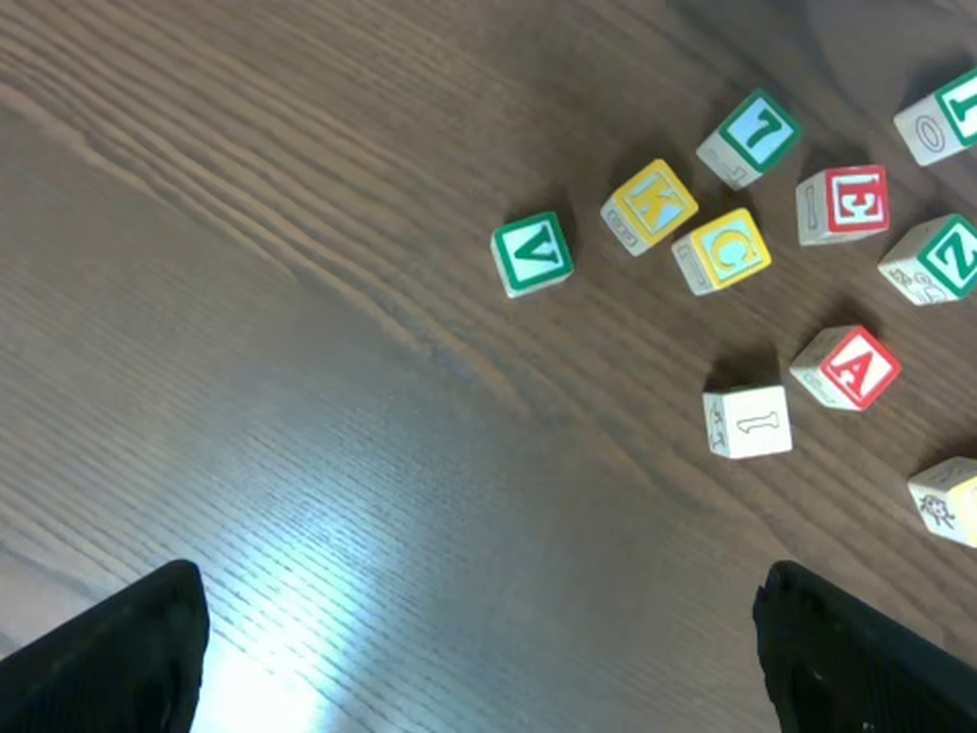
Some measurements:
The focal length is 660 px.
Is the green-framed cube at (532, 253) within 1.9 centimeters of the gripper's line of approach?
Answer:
No.
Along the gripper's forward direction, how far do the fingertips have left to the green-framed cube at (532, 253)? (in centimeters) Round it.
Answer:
22 centimeters.
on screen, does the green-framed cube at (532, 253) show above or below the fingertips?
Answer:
Above.
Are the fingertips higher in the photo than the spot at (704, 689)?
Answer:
Yes.
